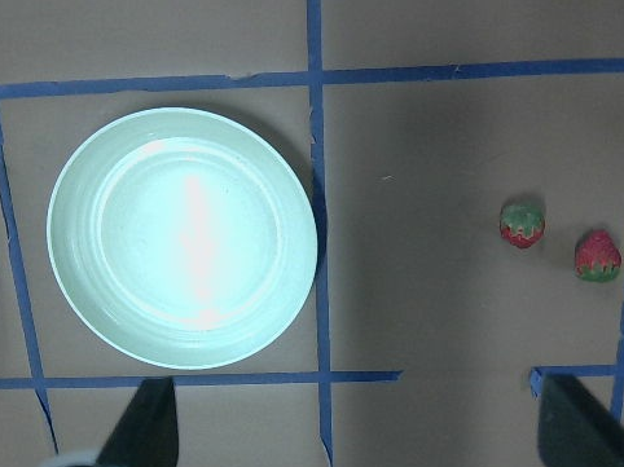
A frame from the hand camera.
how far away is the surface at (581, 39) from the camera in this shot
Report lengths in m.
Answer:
0.419 m
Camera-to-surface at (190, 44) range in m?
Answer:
0.429 m
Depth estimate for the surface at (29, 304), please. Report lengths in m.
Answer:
0.486 m
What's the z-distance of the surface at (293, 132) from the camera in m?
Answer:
0.443 m
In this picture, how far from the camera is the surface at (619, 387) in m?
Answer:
0.489 m
